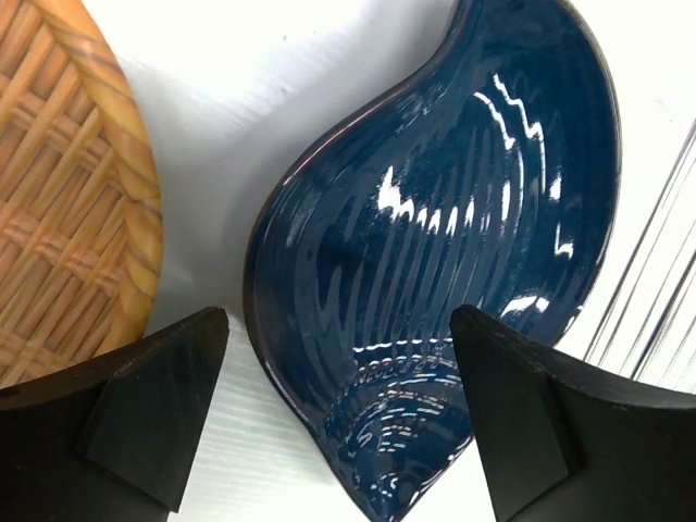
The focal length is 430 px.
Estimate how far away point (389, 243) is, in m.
0.157
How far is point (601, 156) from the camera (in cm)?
17.0
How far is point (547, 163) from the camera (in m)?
0.169
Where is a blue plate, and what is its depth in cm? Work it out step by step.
Pixel: (464, 189)
Endpoints: (290, 405), (601, 58)
Apparent size = sqrt((601 - 290)^2 + (405 - 58)^2) = 466 px
Actual size: about 16.6 cm
Distance from the camera = focal length * actual size / apparent size = 430 * 16.6 / 466 = 15.3 cm
